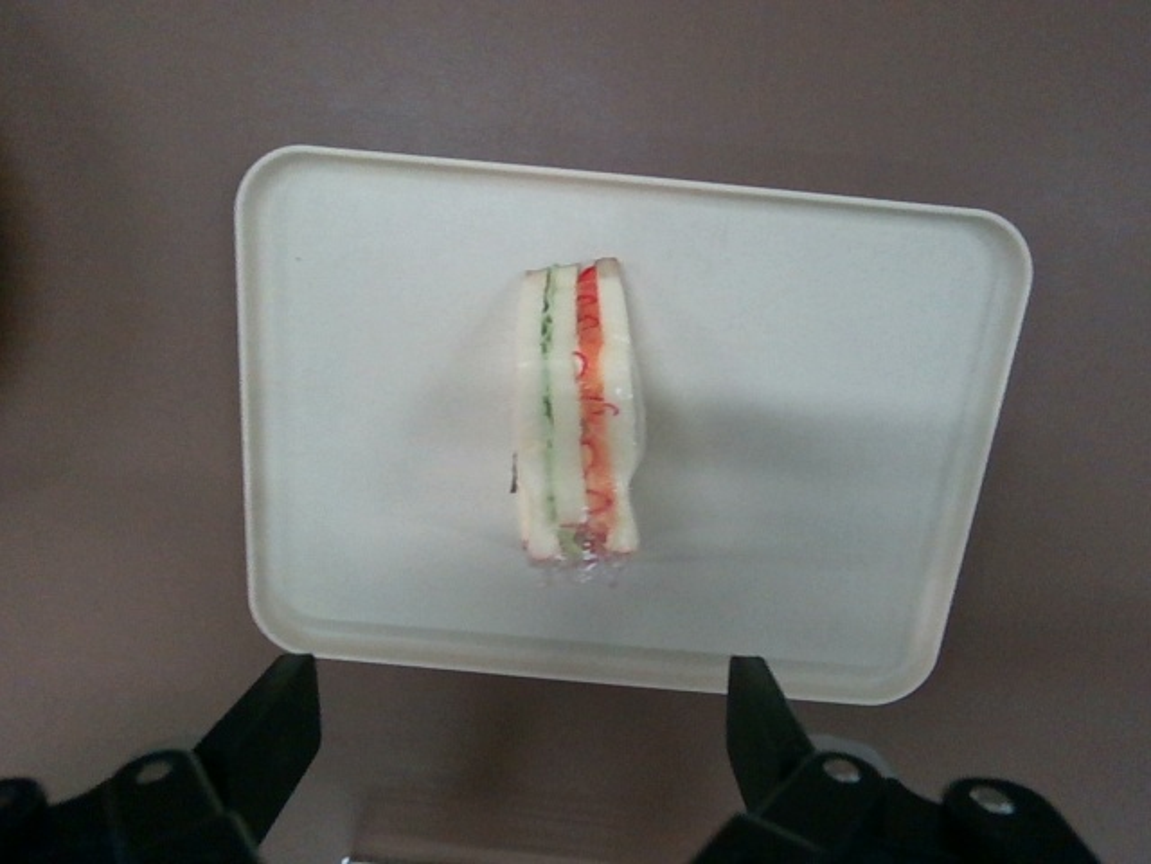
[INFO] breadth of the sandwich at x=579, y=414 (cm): 5.9
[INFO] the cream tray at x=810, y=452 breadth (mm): 269
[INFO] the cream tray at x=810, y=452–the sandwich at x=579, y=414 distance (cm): 12.8
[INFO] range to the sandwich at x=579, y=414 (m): 0.313
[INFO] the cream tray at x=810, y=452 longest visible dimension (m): 0.382
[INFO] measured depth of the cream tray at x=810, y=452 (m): 0.358
